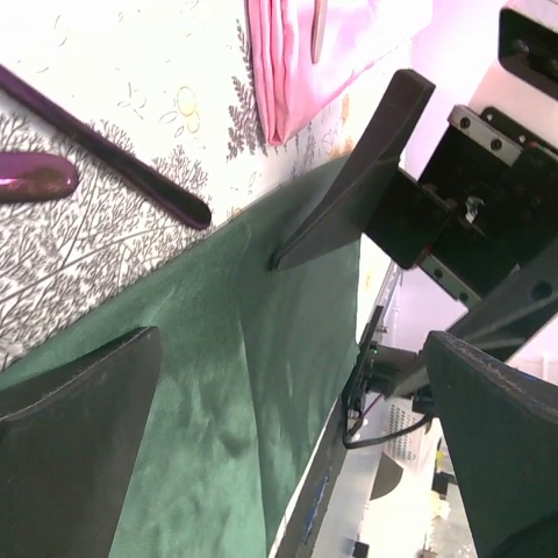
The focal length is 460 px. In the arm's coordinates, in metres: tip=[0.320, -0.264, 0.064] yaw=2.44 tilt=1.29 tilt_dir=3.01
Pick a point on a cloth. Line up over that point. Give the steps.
Cloth: at (365, 29)
Spot straight below the gripper: (172, 319)
Offset right in the picture ~ 0.221 m
Offset up in the picture ~ 0.130 m
Picture right, in the arm's axes = (cos(yaw), sin(yaw)) = (cos(2.44), sin(2.44)) = (-0.764, 0.645)
Picture up, in the arm's axes = (-sin(yaw), cos(yaw)) = (-0.645, -0.764)
Move = offset right * picture right + offset up * picture up = 0.221 * (-0.764, 0.645) + 0.130 * (-0.645, -0.764) = (-0.253, 0.043) m
New position = tip + move = (0.320, -0.264) + (-0.253, 0.043) = (0.067, -0.221) m
Length of the move = sqrt((-0.253)**2 + 0.043**2) = 0.257 m
Lined up before moving (within 0.02 m)? 0.257 >= 0.02, so no
